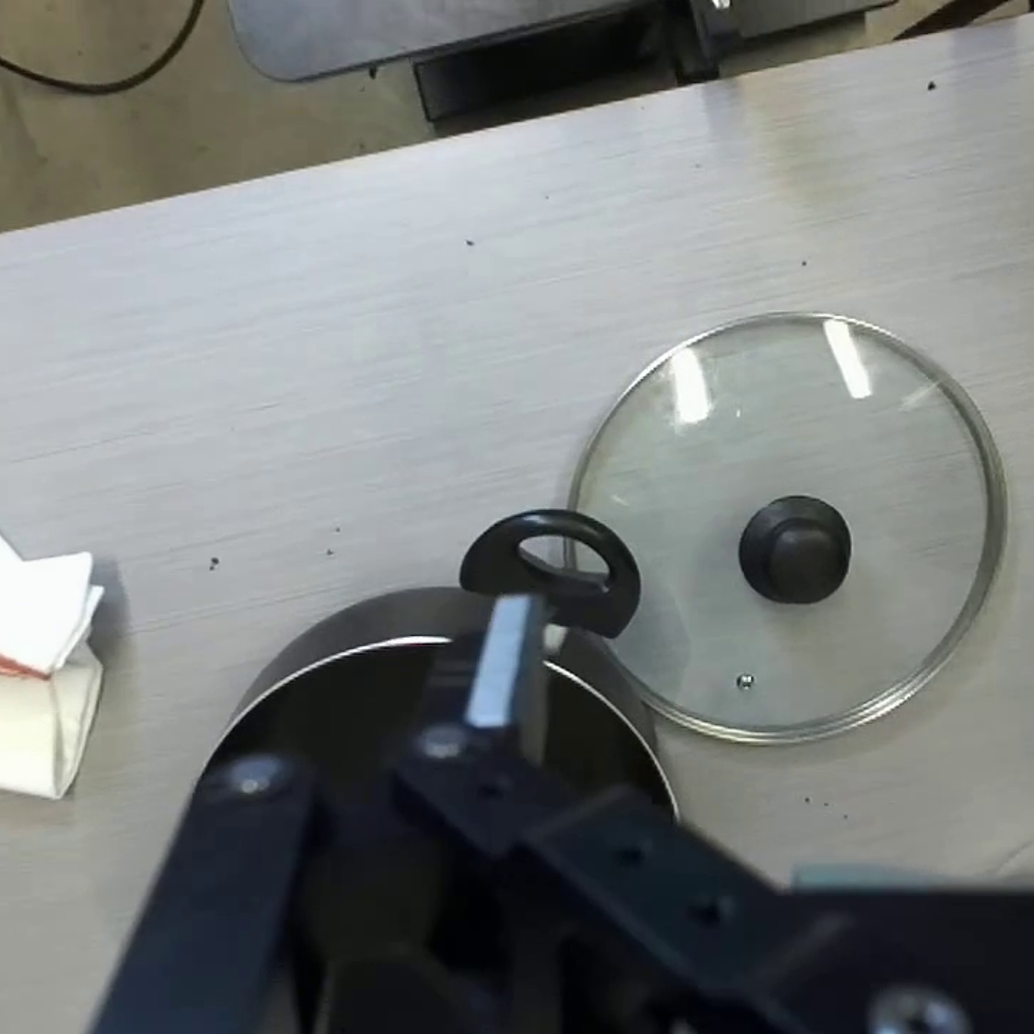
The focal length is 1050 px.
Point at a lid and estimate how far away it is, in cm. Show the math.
Location: (767, 444)
Opposite edges: (735, 323), (860, 726)
Apparent size = sqrt((860 - 735)^2 + (726 - 323)^2) = 422 px
Physical size ≈ 24.9 cm
Distance from the camera = focal length * physical size / apparent size = 1050 * 24.9 / 422 = 62.0 cm
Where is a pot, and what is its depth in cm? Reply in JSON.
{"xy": [341, 631], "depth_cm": 54.1}
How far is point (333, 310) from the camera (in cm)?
55.3
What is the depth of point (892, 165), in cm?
55.1
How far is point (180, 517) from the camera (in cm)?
57.6
